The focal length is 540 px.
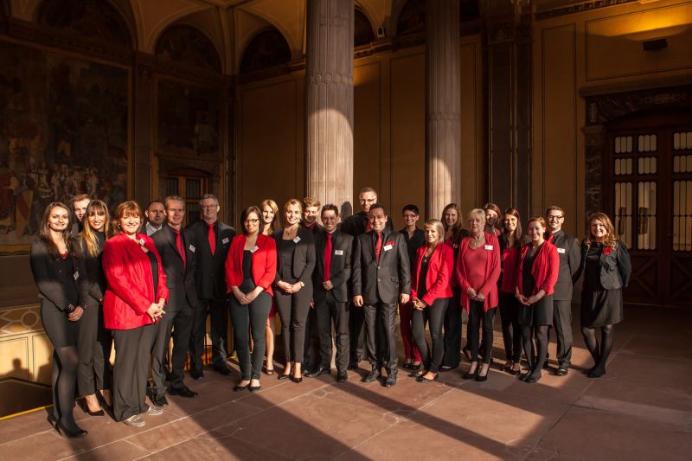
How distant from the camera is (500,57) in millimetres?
11406

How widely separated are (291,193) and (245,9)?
552 centimetres

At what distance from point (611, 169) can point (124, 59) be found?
486 inches

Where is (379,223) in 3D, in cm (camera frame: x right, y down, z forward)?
(32, -7, 521)

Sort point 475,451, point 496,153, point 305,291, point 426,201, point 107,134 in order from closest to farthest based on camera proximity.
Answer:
point 475,451, point 305,291, point 426,201, point 496,153, point 107,134

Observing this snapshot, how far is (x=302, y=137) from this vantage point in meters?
15.4

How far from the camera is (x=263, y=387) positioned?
199 inches

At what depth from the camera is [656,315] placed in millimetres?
9141

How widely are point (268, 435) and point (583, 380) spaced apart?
3.18m

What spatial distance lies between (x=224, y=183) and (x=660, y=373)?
13.6m

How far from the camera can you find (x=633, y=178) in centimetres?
1036

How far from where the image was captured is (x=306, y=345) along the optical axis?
5582mm

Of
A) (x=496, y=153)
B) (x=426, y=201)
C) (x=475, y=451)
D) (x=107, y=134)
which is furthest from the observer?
(x=107, y=134)

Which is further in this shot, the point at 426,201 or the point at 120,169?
the point at 120,169

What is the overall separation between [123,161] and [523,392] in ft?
41.9

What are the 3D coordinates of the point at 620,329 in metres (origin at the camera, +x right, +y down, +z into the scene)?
(3.97, 1.44, 7.86)

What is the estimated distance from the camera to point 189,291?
198 inches

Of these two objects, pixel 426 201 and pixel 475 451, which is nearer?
pixel 475 451

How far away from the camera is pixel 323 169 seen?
6074 mm

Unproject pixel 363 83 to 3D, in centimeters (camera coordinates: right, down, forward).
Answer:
(45, -374, 1384)

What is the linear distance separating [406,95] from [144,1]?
25.0 ft

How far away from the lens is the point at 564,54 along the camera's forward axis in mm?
10852

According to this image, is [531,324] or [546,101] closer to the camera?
[531,324]
